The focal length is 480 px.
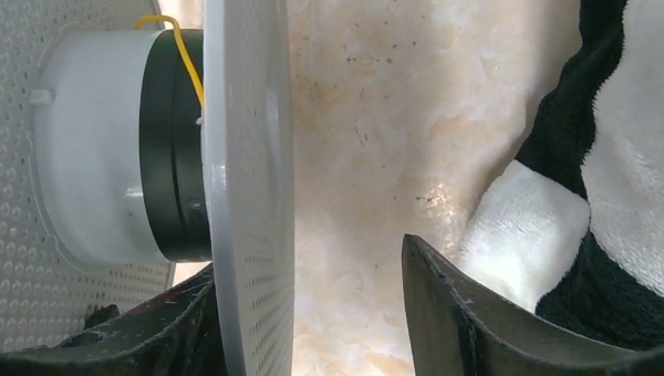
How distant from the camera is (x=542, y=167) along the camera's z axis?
20.9 cm

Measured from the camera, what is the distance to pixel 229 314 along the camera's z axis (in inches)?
3.23

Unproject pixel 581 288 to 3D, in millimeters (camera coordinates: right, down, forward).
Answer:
(91, 37, 172)

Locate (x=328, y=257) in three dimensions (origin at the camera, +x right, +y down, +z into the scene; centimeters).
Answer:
(-0.2, 4.1, 28.5)

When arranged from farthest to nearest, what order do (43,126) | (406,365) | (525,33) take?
(406,365), (525,33), (43,126)

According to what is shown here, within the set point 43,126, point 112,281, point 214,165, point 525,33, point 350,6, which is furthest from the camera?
point 350,6

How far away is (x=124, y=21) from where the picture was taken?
175 millimetres

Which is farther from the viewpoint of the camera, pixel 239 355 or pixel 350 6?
pixel 350 6

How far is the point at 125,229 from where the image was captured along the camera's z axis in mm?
141

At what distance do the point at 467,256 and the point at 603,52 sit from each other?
0.340ft

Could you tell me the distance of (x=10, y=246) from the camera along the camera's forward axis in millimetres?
113

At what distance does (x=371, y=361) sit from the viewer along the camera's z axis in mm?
293

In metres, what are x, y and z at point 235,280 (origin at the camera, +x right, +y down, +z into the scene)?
(-0.016, 0.015, 0.081)

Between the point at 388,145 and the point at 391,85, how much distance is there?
0.032 metres

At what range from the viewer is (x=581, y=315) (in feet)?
0.547

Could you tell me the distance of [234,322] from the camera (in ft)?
0.271

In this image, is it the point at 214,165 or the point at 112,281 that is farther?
the point at 112,281

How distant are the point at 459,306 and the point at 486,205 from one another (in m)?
0.140

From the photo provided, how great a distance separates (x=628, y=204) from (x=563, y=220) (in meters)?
0.052

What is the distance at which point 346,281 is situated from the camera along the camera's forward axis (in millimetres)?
285

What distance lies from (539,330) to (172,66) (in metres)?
0.117

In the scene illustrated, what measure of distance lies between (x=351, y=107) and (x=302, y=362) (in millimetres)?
167
